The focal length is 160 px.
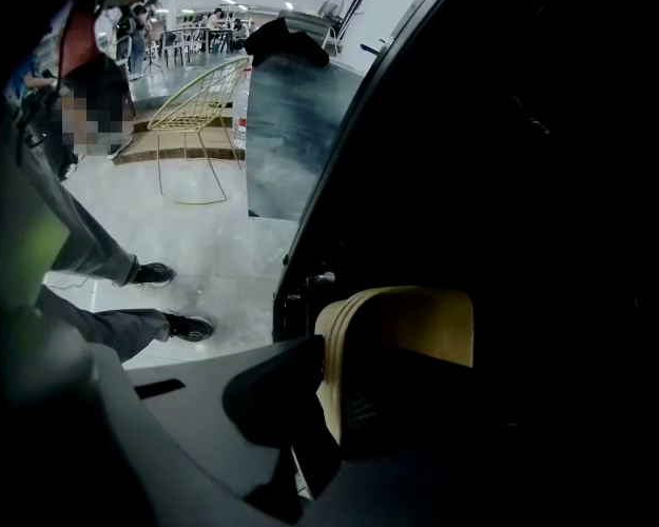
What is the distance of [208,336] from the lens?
0.606 metres

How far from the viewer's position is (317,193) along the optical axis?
141mm

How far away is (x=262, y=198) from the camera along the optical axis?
781mm

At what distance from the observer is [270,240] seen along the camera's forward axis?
2.955ft

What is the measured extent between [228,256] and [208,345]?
46.0 centimetres

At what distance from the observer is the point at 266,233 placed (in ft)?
2.970

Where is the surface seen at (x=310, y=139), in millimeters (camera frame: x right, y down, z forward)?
(-73, -468, 510)

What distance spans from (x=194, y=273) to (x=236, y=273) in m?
0.228

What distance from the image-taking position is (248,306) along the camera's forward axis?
29.10 inches

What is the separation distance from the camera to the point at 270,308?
30.53 inches

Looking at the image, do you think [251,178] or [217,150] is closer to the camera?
[251,178]

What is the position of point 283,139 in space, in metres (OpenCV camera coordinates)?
(-0.175, -0.464, 0.496)

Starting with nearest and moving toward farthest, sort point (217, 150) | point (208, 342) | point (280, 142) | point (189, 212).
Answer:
1. point (280, 142)
2. point (208, 342)
3. point (189, 212)
4. point (217, 150)

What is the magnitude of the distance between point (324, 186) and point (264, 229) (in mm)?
881

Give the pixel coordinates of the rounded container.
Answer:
[400,333]

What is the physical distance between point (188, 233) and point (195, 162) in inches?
24.79

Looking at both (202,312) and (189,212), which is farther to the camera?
(189,212)

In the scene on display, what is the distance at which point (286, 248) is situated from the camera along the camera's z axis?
36.24 inches
